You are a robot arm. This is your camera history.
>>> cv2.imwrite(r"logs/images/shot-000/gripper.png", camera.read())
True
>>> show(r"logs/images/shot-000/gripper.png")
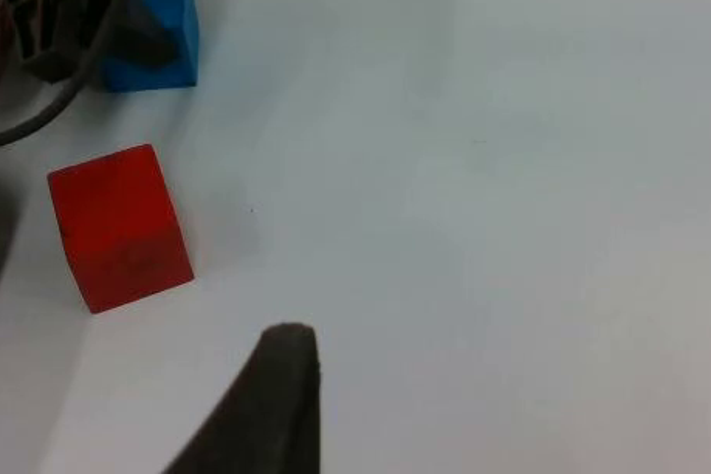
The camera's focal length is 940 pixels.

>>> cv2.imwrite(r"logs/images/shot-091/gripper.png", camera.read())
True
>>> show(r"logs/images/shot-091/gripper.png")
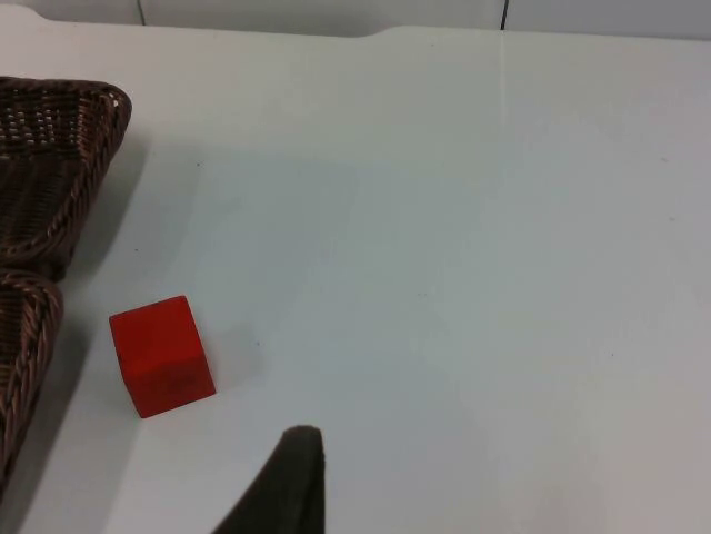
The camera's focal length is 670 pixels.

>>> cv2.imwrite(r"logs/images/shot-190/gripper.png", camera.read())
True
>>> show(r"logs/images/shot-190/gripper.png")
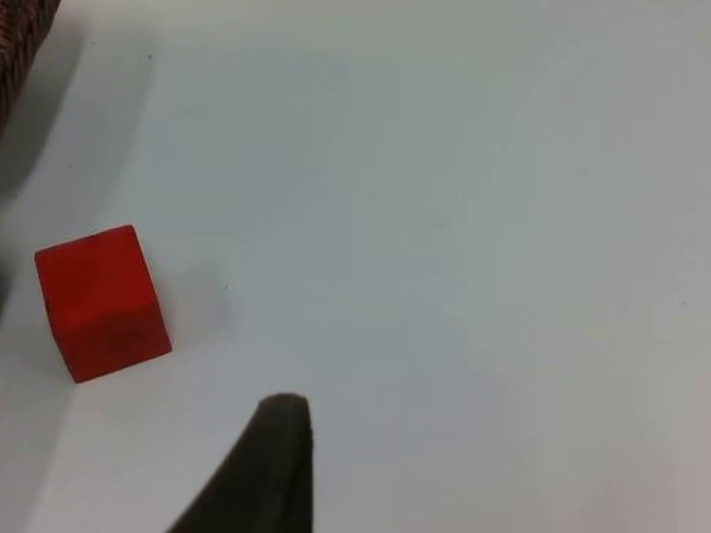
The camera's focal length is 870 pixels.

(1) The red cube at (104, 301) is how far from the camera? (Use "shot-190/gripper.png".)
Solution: It's roughly 39.9 cm from the lens.
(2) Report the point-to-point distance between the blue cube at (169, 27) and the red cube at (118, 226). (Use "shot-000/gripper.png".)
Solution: Estimated: 12.4 cm.
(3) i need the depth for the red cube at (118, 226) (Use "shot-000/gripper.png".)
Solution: Approximately 40.1 cm.
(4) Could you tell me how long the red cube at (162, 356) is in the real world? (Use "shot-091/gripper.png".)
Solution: That's around 6.7 cm.
